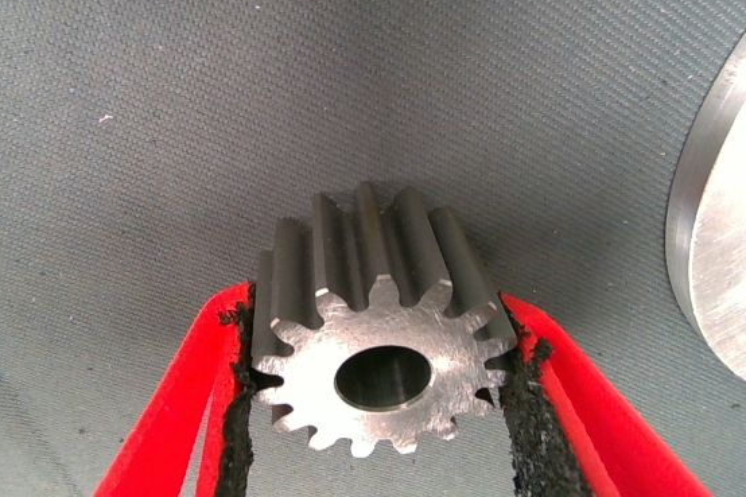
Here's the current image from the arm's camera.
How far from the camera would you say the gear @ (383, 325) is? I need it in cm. 7.5 cm
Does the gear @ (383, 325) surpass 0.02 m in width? Yes
